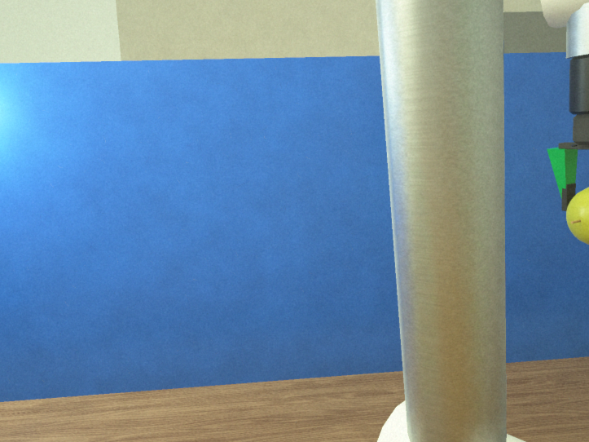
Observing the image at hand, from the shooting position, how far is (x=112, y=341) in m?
0.794

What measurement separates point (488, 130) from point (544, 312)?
2.497ft

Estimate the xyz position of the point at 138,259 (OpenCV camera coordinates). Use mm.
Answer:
(-255, 63, 775)

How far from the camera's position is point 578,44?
0.449 metres

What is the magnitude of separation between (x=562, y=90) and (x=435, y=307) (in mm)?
707

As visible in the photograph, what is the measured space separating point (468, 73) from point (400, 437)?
235 mm

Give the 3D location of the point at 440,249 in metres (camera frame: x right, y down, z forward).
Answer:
(0.076, 0.015, 0.250)

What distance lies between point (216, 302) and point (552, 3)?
0.616 metres

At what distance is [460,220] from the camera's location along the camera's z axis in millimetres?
243

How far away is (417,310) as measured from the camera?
0.269 metres

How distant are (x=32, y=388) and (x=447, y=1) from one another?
859 millimetres

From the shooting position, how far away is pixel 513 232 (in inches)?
32.99

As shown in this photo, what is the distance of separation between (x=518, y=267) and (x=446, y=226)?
2.258 feet

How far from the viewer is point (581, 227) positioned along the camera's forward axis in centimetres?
48.7

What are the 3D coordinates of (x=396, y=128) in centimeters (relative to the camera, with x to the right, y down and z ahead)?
(5.3, -4.8, 24.9)

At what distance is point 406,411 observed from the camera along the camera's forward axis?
31.2 centimetres

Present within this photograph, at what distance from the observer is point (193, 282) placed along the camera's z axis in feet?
2.597

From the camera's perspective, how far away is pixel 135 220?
76.4cm
